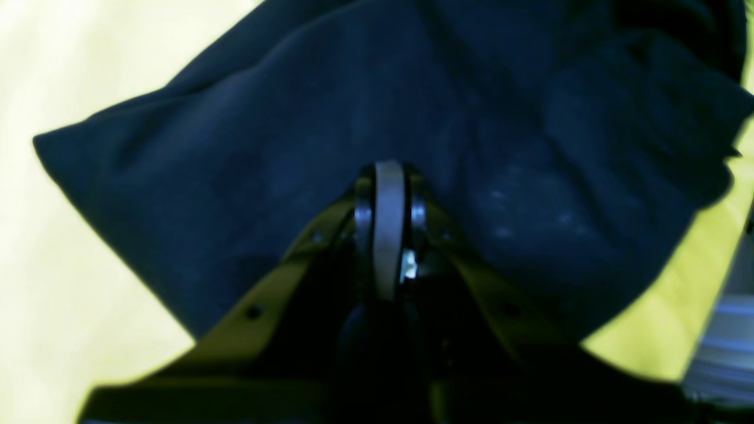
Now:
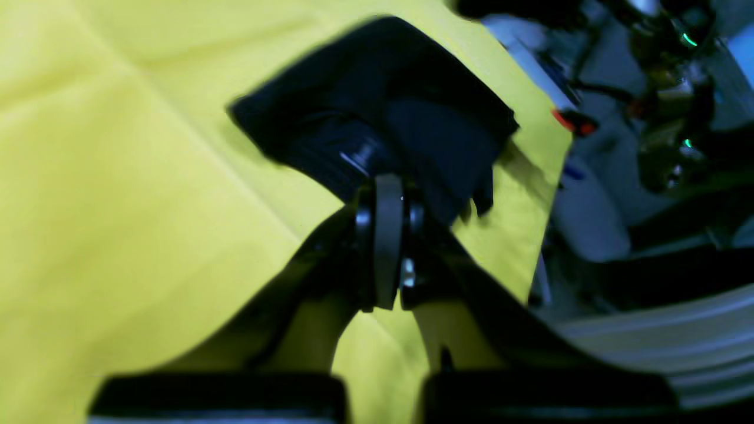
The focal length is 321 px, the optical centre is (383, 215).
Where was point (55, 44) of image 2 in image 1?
out of view
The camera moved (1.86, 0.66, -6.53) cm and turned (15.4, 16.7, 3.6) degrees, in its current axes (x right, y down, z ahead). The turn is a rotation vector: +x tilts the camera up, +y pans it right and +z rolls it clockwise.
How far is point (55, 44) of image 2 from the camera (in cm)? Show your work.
Match in image 1: out of view, so can't triangulate
Depth ~ 17.8 cm
